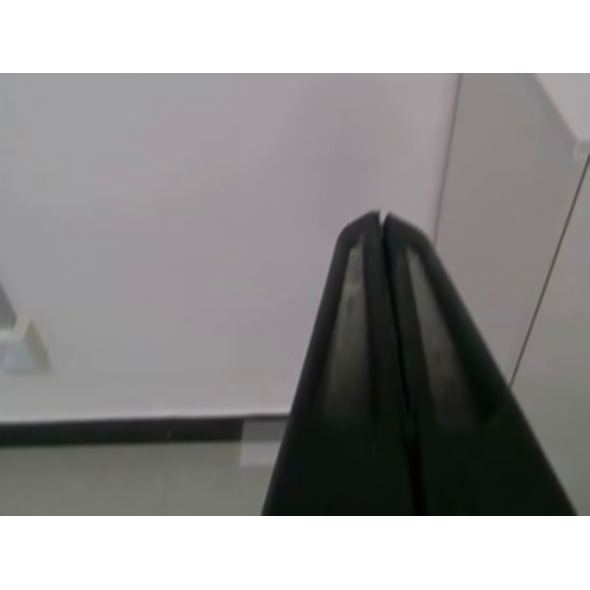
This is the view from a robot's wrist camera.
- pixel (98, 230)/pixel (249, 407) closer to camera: Pixel (98, 230).
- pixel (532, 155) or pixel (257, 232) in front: Pixel (532, 155).
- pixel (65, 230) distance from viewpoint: 79.4cm.
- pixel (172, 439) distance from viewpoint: 113.0cm.
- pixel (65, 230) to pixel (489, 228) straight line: 53.0cm.
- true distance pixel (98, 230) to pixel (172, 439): 48.1cm.
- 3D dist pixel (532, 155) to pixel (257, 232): 42.5cm.
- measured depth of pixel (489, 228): 56.1cm.
